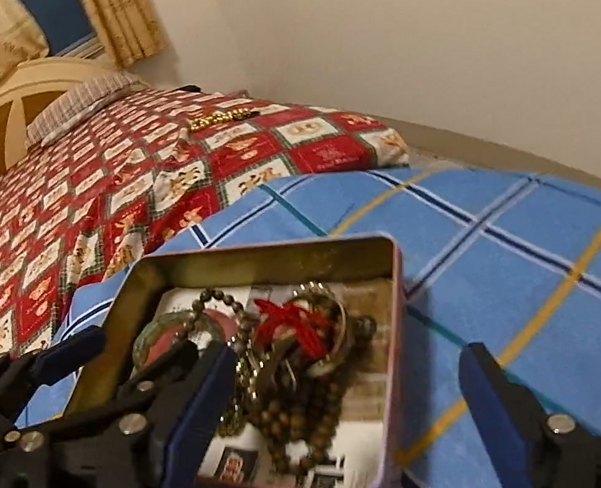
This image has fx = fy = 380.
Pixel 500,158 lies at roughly 1.206 m from the camera.
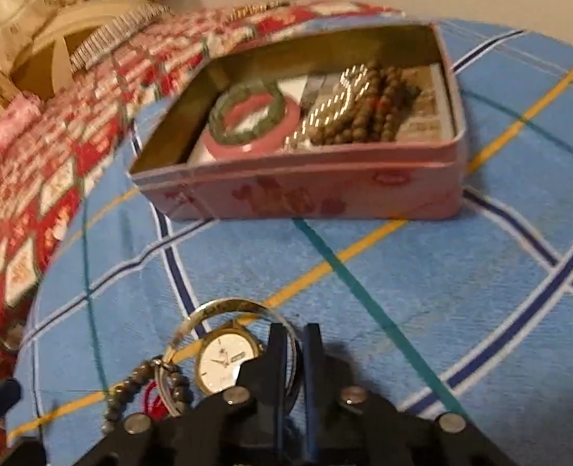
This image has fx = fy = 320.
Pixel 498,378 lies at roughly 0.093 m from the camera.
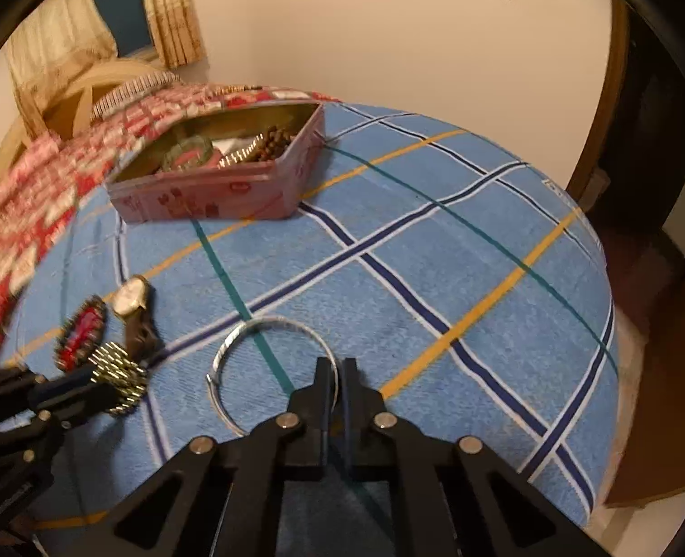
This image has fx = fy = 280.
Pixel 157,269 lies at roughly 0.173 m from the camera.
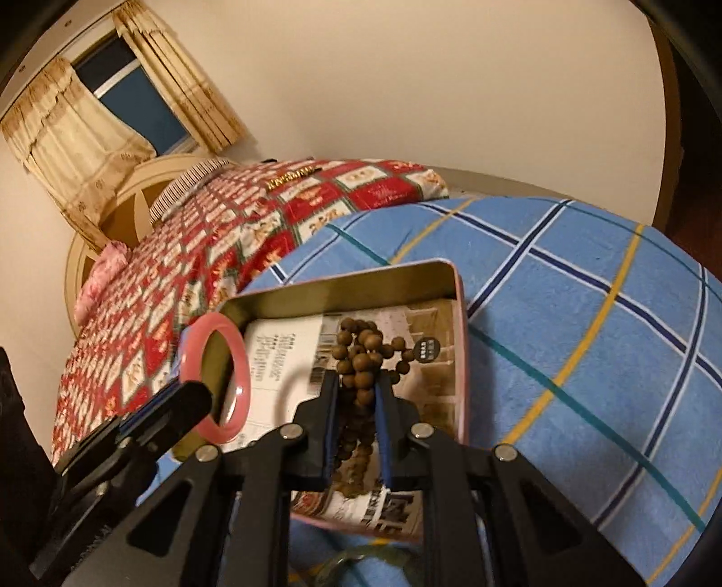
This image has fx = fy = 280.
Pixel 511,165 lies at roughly 0.939 m from the camera.
